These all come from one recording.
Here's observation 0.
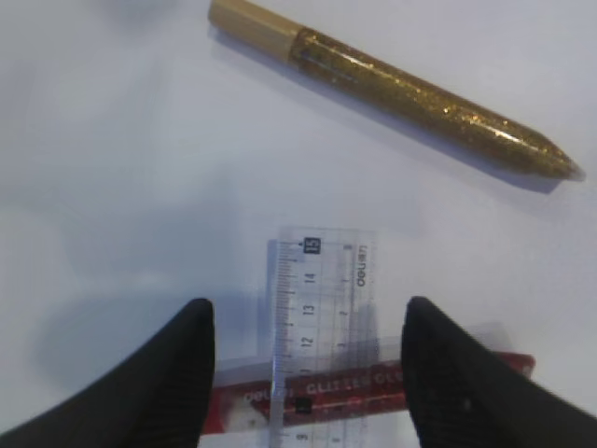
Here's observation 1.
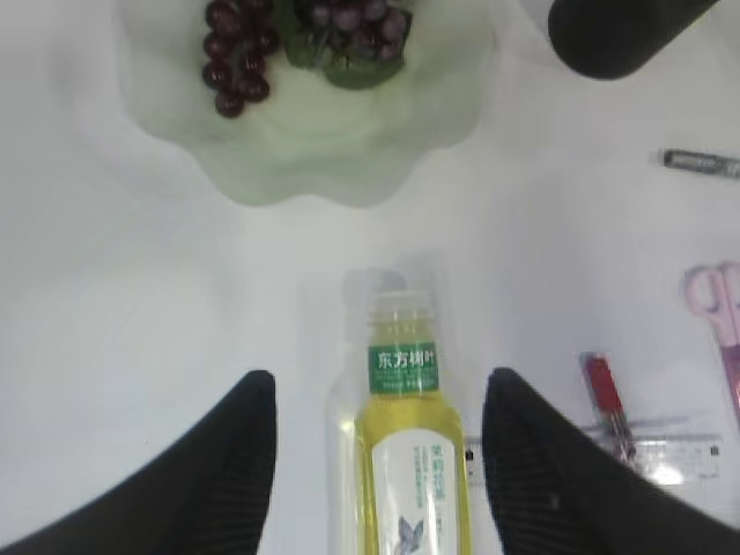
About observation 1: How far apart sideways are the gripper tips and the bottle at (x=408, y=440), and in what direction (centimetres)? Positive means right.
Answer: 1.7
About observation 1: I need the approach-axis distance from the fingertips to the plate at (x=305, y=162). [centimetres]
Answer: 27.7
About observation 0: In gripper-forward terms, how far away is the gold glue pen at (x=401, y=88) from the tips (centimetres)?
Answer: 5.2
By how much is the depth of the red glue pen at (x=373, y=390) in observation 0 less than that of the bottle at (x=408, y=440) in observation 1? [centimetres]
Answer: 15.6
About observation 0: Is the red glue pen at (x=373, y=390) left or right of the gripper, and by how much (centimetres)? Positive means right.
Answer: 2.1
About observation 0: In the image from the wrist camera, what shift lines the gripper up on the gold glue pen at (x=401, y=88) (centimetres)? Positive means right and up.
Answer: (3.1, 5.6)
